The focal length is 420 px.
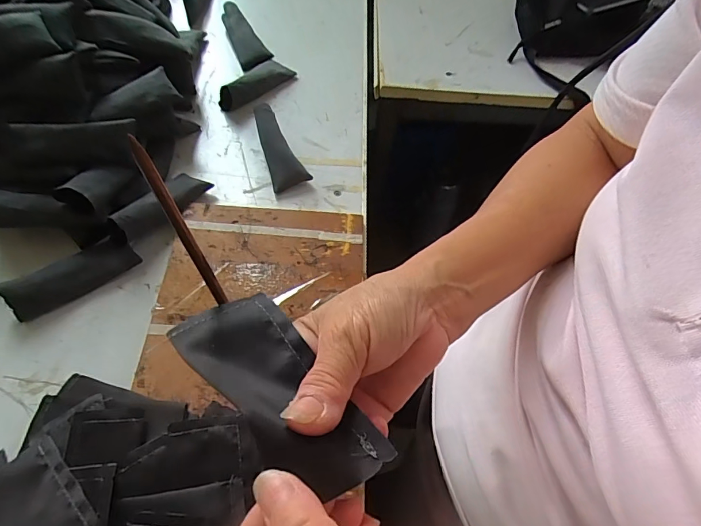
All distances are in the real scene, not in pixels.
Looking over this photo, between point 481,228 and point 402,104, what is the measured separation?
371 millimetres

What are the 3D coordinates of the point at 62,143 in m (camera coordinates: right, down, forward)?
(-0.256, -0.106, 0.372)

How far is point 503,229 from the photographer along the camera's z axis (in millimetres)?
262

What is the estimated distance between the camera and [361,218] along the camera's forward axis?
16.64 inches

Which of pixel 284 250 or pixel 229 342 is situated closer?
pixel 229 342

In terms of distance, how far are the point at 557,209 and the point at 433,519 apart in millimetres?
259

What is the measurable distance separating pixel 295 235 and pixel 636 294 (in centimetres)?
28.8

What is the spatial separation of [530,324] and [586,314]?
6.0 centimetres

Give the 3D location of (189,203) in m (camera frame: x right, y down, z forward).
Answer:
(-0.159, -0.059, 0.417)

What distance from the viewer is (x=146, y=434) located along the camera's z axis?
29.2cm

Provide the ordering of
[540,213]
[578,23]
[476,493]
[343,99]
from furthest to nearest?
1. [578,23]
2. [343,99]
3. [476,493]
4. [540,213]

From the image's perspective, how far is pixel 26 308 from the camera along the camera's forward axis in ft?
1.14

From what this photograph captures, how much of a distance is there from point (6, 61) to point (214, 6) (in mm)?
321

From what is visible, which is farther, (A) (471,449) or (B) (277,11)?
(B) (277,11)

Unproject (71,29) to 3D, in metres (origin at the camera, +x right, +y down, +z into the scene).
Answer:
(-0.263, -0.220, 0.394)

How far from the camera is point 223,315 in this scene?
223 millimetres

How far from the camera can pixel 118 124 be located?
38.6cm

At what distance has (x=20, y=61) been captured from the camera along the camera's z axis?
0.36m

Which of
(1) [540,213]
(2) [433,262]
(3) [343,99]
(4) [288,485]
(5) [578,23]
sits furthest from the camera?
(5) [578,23]

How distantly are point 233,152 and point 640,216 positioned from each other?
1.308 ft

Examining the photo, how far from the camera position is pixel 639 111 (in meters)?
0.24

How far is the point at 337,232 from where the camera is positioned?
414mm
